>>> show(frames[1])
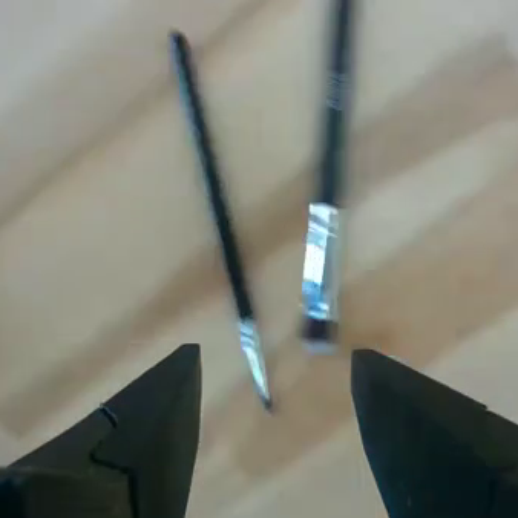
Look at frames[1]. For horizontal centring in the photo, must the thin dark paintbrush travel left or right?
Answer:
right
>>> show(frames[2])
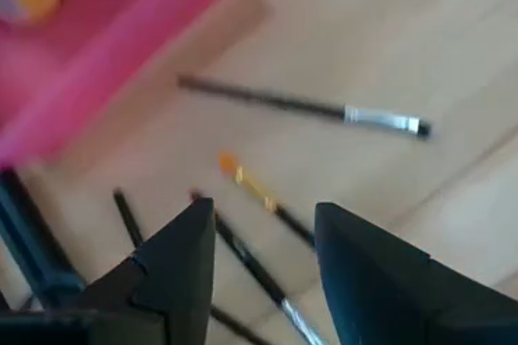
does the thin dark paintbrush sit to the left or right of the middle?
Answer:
right
